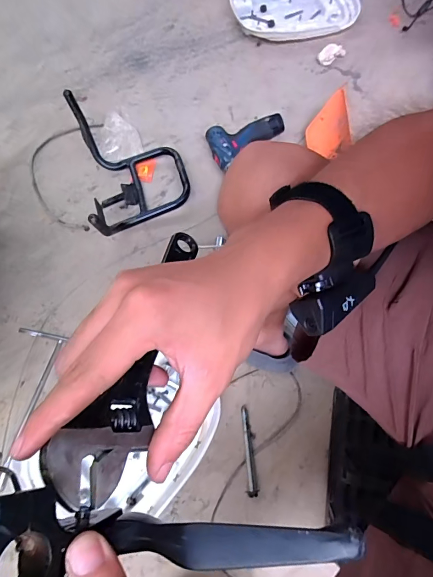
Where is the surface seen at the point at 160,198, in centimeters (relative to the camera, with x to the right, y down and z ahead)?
(-12.5, -20.2, 84.7)

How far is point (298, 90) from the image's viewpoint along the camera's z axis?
0.99 meters

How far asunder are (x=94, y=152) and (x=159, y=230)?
228mm

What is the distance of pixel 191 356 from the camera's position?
18.3 cm

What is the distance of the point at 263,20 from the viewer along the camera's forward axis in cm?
105.3

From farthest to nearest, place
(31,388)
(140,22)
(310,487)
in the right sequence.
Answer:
(140,22) → (31,388) → (310,487)

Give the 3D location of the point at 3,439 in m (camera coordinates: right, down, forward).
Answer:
(-0.382, 0.273, 0.656)

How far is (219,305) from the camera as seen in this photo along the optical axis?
0.19 metres

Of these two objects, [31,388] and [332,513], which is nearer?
[332,513]

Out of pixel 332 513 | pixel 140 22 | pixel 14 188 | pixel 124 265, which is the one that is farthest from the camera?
pixel 140 22

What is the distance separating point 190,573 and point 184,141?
896 millimetres

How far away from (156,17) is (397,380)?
3.868ft

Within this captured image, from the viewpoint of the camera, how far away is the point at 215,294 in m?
0.19

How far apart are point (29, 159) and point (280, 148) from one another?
78.5 centimetres

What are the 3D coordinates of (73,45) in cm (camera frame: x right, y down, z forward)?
(-39.3, -66.8, 106.2)

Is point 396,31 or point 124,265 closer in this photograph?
point 124,265

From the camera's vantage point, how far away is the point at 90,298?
76.6cm

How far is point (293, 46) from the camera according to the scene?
3.388 feet

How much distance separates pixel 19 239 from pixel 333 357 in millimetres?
731

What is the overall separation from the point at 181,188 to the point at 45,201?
0.32m

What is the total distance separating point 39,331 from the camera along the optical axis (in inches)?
28.81

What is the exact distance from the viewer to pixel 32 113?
0.97 m

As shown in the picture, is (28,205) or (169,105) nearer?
(28,205)
